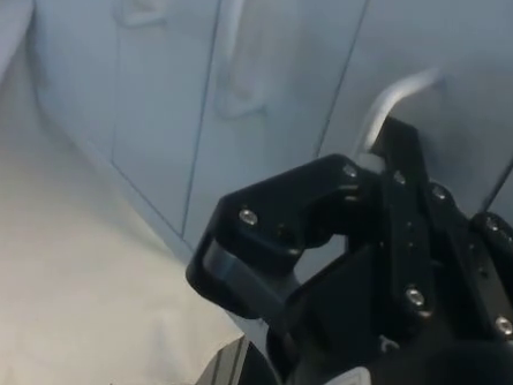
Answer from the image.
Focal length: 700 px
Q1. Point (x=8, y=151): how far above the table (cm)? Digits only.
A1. 0.0

